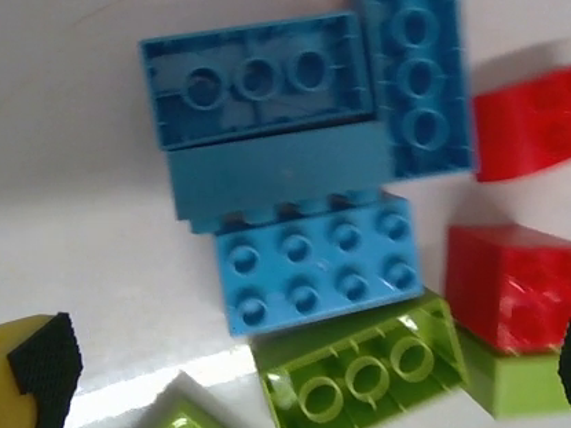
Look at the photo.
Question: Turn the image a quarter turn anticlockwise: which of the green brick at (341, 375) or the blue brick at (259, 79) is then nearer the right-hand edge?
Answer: the green brick

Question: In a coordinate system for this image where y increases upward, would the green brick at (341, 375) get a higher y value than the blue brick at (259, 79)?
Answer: no

